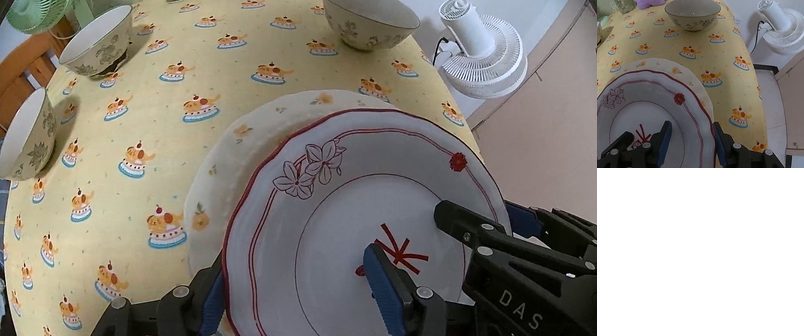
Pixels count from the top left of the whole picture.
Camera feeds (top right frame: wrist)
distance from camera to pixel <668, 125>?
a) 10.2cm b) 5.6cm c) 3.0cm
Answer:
a
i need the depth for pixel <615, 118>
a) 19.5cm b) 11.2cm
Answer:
b
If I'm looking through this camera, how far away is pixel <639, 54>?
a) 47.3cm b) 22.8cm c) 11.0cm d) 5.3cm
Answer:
b
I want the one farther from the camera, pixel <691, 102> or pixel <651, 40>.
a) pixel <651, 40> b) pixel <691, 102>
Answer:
a
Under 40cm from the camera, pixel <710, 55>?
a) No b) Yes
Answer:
b
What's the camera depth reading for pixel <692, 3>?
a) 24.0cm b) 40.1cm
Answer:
a
